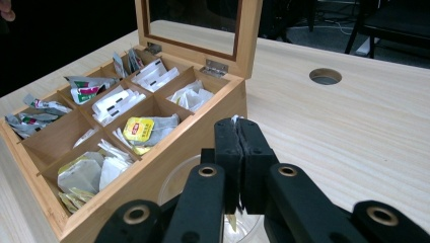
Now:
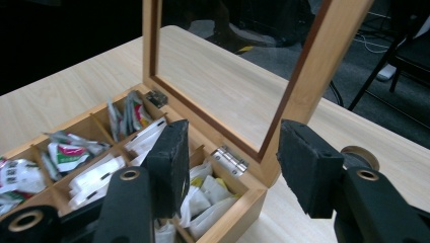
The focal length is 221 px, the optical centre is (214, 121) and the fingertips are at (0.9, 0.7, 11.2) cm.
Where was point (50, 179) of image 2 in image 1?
[75, 105]
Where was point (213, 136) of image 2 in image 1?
[199, 58]
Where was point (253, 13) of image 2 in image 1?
out of view
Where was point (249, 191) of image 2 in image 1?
[231, 81]
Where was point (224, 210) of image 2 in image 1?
[213, 96]
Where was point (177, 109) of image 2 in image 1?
[169, 51]
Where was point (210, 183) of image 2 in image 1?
[202, 92]
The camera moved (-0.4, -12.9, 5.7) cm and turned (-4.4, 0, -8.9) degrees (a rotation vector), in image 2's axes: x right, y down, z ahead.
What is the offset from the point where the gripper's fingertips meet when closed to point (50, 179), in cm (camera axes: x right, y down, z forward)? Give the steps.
Same point in image 1: (75, 105)
Lens distortion: small
With the camera's turn undone = (75, 105) rotated by (4.4, 0, 8.9) degrees = (79, 66)
Parallax in y = 66 - 179 = -113 px
Pixels from centre = 66 - 121 = -55 px
Depth = (focal length * move down - pixels from centre * move ahead) / parallax = (221 * (-12.9) - (-55) * 5.7) / (-113) = (-2850.9 - (-313.5)) / (-113) = -2537.4 / (-113) = 22.5 cm
Right of the camera ~ -16.9 cm
Down from the camera ~ 6.1 cm
From the fingertips = (right, down, depth) - fingertips = (-16.9, 6.1, 22.5) - (0.9, 0.7, 11.2) = (-17.8, 5.4, 11.3) cm
Is that point where the fingertips would close? no
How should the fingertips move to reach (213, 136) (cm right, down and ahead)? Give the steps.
Same point in image 1: (199, 58)
Lens distortion: small
With the camera's turn undone = (199, 58) rotated by (4.4, 0, 8.9) degrees = (210, 38)
Parallax in y = 38 - 136 = -98 px
Pixels from centre = 38 - 121 = -83 px
Depth = (focal length * move down - pixels from centre * move ahead) / parallax = (221 * (-12.9) - (-83) * 5.7) / (-98) = (-2850.9 - (-473.1)) / (-98) = -2377.8 / (-98) = 24.3 cm
Right of the camera = (x - centre x) * depth / focal length = (213 - 214) * 24.3 / 221 = -0.1 cm
Down from the camera = (y - centre y) * depth / focal length = (136 - 121) * 24.3 / 221 = 1.6 cm
From the fingertips = (right, down, depth) - fingertips = (-0.1, 1.6, 24.3) - (0.9, 0.7, 11.2) = (-1.0, 0.9, 13.1) cm
Is that point where the fingertips would close? no
